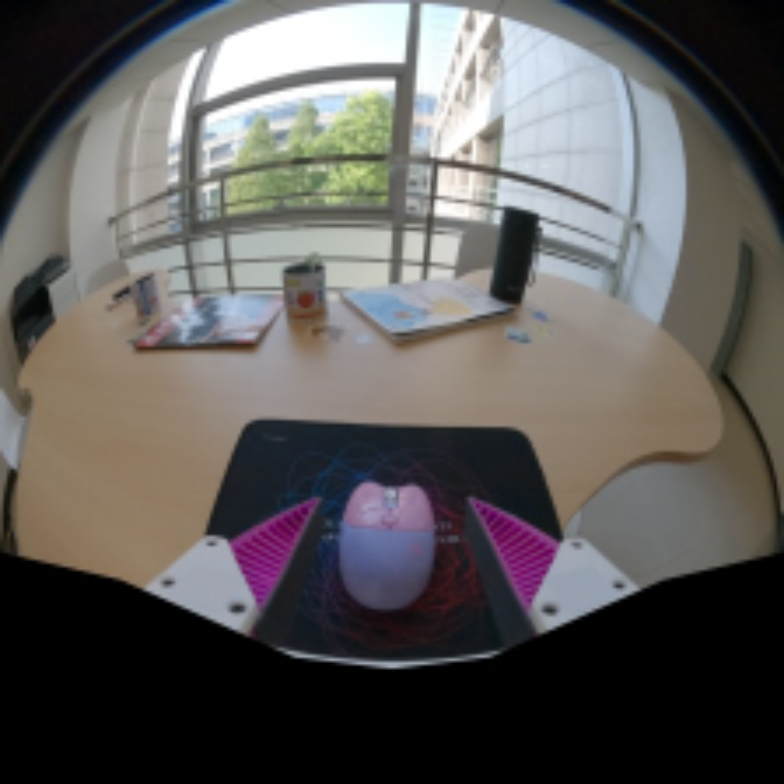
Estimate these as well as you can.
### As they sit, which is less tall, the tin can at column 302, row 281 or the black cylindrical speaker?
The tin can

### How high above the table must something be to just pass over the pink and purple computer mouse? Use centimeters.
Approx. 4.1 centimetres

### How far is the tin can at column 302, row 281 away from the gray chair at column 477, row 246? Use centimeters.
Approx. 103.2 centimetres

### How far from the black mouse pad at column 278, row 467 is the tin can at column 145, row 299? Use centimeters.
Approx. 58.7 centimetres

